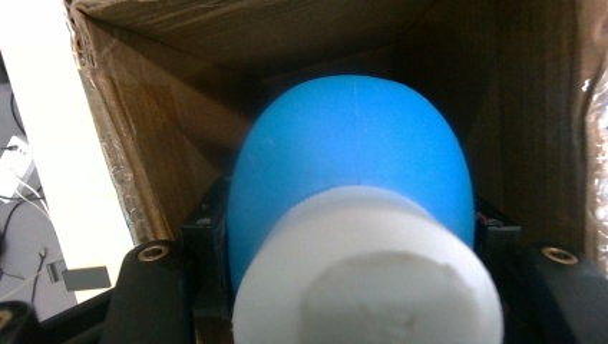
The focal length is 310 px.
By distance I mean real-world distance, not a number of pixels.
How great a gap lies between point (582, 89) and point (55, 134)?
33.7cm

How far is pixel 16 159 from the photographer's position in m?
0.974

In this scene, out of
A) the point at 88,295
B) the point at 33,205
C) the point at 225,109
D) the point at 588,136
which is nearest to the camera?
the point at 588,136

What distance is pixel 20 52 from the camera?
255 millimetres

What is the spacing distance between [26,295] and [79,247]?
3.870ft

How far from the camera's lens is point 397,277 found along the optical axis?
0.047 m

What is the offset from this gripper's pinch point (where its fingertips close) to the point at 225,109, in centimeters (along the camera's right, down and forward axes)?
(-4.2, -3.3, 1.4)

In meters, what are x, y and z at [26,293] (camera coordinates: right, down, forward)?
(-0.980, 0.426, 1.092)

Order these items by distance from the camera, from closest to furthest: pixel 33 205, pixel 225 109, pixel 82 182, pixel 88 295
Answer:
pixel 225 109 → pixel 82 182 → pixel 88 295 → pixel 33 205

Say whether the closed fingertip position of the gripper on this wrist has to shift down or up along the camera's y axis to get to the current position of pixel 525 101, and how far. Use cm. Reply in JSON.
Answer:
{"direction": "up", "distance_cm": 2.4}

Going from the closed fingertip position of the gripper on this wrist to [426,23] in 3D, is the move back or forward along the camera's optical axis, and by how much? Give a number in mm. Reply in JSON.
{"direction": "forward", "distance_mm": 22}

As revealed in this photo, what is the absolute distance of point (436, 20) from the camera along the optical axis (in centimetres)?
12.2

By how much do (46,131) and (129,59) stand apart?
263mm

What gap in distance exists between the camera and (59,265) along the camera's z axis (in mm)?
316

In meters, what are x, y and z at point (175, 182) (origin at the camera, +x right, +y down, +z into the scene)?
(-0.032, 0.003, 0.078)

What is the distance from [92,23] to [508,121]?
0.330 ft

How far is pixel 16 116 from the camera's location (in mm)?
948

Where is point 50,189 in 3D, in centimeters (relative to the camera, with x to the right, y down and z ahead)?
(-22.7, 1.6, 27.7)

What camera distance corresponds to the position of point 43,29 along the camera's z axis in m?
0.249

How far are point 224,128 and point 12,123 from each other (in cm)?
121.2

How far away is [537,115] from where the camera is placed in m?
0.070

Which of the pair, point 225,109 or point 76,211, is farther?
point 76,211

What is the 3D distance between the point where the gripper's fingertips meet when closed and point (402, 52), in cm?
11.8

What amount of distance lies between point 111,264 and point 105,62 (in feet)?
0.918

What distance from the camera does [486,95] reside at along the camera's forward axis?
3.58 inches

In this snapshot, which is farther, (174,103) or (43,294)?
(43,294)

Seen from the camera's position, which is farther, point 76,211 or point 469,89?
point 76,211
